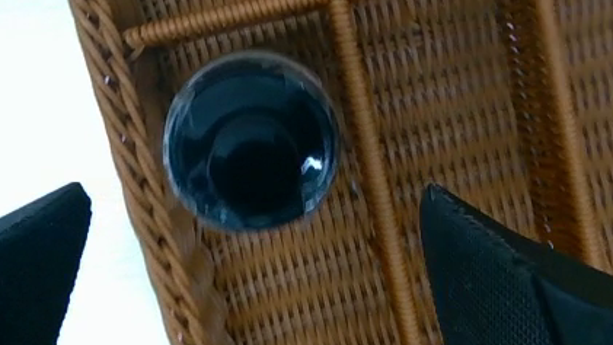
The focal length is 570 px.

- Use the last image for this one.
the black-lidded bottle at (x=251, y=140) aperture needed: 5.6 cm
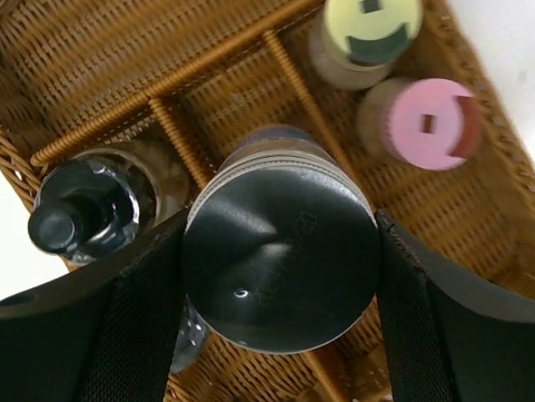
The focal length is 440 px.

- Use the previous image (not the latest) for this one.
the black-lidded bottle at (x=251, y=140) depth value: 17.0 cm
